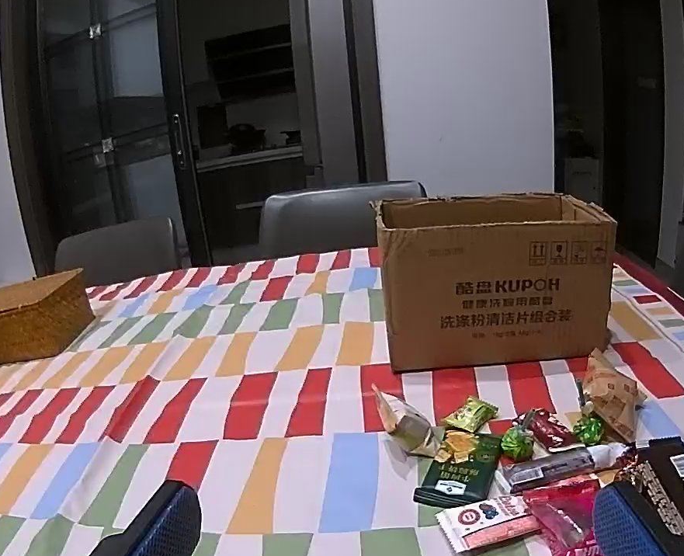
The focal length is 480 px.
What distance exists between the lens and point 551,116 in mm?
1478

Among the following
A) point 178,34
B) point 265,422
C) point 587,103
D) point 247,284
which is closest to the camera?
point 265,422

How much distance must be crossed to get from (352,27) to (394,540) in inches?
61.56

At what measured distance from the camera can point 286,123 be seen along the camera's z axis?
363.4 cm

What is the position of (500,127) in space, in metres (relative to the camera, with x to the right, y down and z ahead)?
(0.520, -0.526, 1.511)

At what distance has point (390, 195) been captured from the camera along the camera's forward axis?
1.015m

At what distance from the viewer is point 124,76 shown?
1.646 metres

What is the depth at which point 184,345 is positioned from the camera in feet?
1.983

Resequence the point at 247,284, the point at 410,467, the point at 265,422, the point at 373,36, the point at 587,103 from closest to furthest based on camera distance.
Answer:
the point at 410,467
the point at 265,422
the point at 247,284
the point at 373,36
the point at 587,103

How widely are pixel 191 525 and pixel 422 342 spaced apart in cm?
37.6

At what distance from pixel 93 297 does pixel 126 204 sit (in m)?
1.060

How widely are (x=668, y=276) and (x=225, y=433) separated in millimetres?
2825

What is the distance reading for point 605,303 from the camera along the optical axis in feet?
1.396

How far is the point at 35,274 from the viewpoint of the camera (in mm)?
1823

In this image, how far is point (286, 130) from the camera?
3.647m

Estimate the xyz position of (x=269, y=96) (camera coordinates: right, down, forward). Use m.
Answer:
(-0.595, -1.455, 3.608)

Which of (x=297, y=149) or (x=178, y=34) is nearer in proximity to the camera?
(x=178, y=34)

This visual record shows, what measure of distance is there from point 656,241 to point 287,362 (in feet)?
9.572

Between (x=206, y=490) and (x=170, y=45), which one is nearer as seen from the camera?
(x=206, y=490)

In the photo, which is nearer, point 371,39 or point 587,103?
point 371,39

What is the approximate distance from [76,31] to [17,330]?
1.587 metres

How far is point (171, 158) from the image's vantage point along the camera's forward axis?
1759 millimetres

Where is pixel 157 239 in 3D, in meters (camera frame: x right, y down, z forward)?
(-0.406, -0.093, 0.997)
